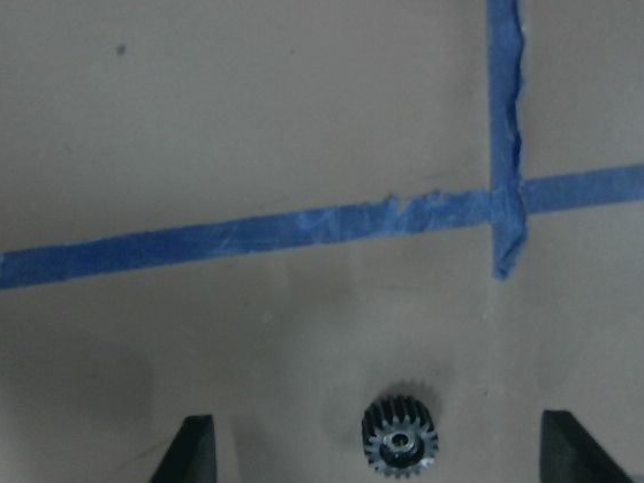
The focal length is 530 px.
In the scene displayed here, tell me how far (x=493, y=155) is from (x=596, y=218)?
3.5cm

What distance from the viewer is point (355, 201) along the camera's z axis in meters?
0.142

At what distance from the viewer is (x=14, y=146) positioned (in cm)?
13.5

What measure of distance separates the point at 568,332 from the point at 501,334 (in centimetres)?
2.0

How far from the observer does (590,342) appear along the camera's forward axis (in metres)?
0.159

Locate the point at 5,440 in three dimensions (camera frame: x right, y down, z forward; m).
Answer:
(-0.095, 0.060, 0.162)

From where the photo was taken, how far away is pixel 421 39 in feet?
0.427

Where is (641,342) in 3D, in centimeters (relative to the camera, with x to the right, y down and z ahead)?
(9.6, 3.1, 15.9)

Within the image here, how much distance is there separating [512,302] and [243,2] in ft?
0.354

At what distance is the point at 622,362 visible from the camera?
0.529ft

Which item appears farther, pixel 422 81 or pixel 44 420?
pixel 44 420

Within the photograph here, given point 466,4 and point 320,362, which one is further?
point 320,362

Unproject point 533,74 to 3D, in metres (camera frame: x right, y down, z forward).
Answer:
(0.054, -0.042, 0.134)

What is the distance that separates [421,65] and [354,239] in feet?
0.158

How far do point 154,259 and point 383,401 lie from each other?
7.8 centimetres

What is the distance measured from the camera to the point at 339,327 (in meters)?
0.154

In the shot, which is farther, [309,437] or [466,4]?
[309,437]

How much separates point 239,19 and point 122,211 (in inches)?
2.26

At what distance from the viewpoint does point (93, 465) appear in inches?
6.51

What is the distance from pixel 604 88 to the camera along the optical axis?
13.6 cm

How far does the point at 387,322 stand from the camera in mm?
154
